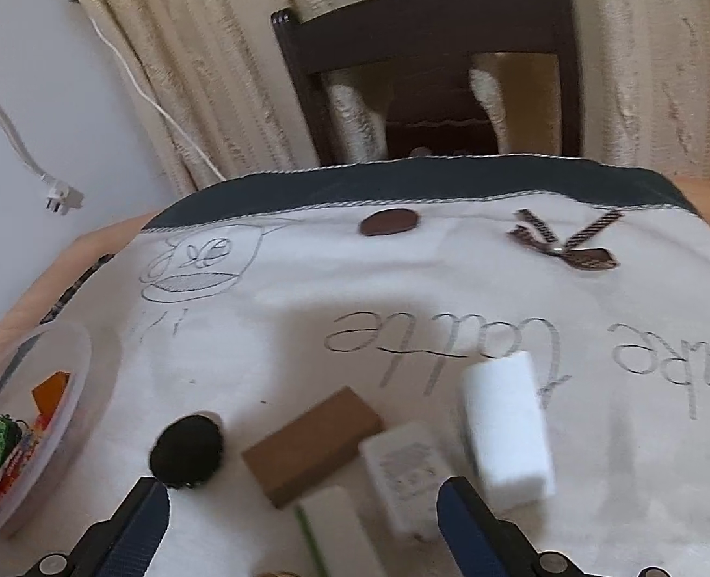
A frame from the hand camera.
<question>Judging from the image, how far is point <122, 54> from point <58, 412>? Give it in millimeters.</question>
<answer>732 millimeters</answer>
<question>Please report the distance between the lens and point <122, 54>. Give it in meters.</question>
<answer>0.590 meters</answer>
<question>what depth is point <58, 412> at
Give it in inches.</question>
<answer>7.0 inches</answer>
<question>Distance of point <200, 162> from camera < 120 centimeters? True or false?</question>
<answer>True</answer>
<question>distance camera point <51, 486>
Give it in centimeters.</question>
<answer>17.5 centimeters</answer>
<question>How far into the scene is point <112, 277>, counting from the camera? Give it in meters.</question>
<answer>0.375 meters</answer>
